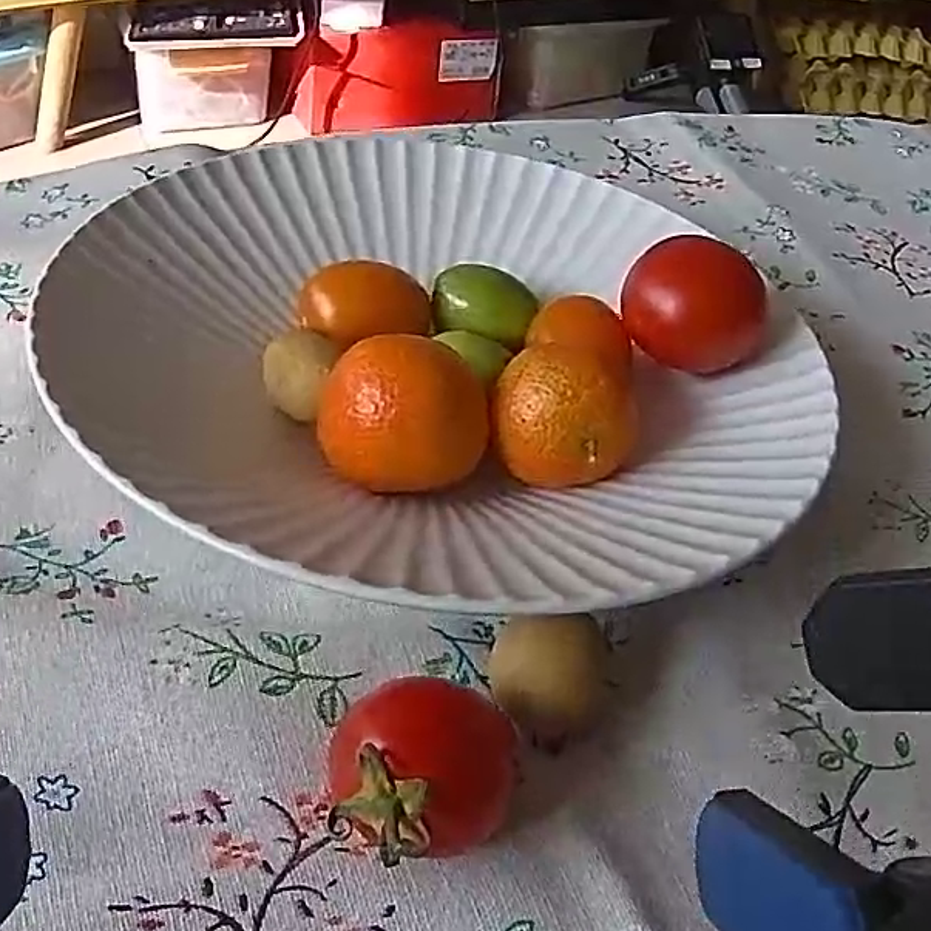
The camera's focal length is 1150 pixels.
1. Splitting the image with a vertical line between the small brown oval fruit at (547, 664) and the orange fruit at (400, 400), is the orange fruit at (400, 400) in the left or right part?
Left
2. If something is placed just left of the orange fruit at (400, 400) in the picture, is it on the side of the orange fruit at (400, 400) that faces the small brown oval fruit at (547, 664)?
No
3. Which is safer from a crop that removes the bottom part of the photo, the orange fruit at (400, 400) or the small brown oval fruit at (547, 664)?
The orange fruit
